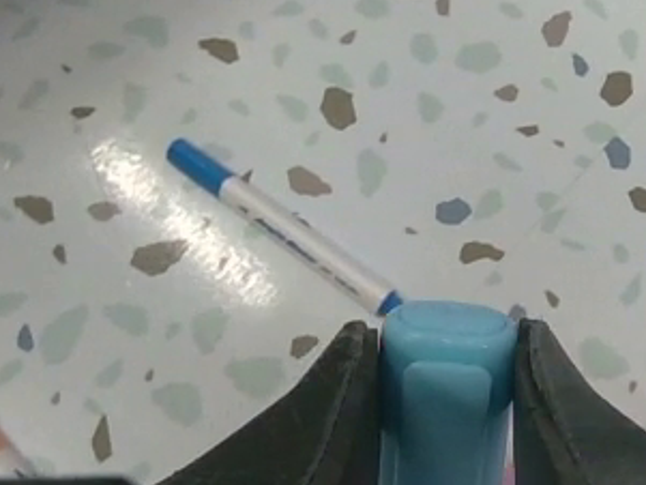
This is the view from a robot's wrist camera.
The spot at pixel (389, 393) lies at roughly 13.2cm from the camera.
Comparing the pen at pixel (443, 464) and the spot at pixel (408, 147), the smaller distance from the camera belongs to the pen at pixel (443, 464).
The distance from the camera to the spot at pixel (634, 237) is 36.2cm.
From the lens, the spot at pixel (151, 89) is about 39.9cm away.
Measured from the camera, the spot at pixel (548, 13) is 39.4cm away.
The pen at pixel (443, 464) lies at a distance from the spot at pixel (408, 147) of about 26.3cm.
